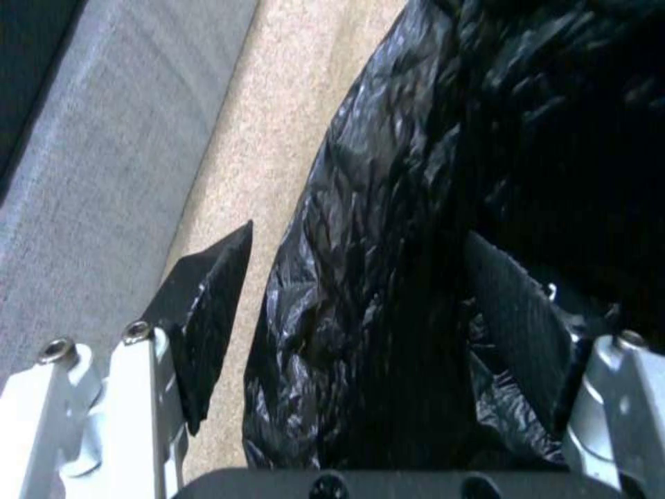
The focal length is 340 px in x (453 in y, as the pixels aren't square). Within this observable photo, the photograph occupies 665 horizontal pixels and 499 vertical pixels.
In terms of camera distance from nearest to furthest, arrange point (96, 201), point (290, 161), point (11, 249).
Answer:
point (11, 249) < point (96, 201) < point (290, 161)

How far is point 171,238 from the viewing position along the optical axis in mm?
420

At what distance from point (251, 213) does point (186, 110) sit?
0.121 m

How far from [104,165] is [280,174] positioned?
194 millimetres

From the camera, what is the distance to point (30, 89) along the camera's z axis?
270 mm

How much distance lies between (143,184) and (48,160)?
92mm

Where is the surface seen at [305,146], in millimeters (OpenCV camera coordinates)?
(-34, -101, 444)

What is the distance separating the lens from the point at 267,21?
0.510 meters

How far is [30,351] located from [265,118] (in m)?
0.321

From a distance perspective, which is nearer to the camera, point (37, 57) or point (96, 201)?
point (37, 57)

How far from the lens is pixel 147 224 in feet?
1.253

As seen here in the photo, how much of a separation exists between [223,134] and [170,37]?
0.124 metres

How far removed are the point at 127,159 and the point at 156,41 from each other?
0.321 feet

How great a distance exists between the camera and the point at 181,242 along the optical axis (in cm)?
43.7

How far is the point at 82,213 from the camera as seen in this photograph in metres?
0.313

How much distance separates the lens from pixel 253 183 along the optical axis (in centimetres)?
45.1

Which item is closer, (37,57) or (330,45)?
(37,57)

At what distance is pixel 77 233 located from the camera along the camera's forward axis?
1.021 ft

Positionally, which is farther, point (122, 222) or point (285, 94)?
point (285, 94)

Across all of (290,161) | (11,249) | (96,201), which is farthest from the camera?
(290,161)

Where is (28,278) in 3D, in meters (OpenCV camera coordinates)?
(-0.255, 0.019, 0.282)

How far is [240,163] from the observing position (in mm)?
465

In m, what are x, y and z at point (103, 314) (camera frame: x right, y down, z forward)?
(-0.238, 0.051, 0.350)
